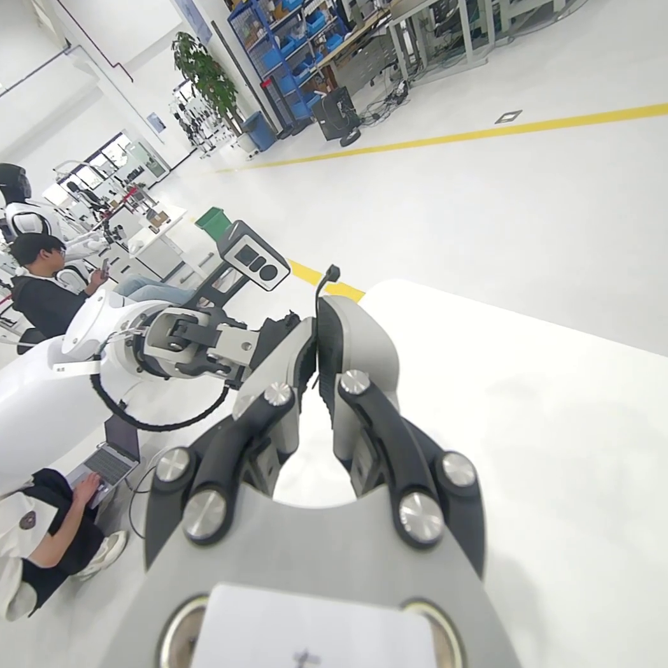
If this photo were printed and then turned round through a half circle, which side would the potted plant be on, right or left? Right
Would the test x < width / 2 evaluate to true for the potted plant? Yes
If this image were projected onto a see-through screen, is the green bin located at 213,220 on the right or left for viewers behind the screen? Right
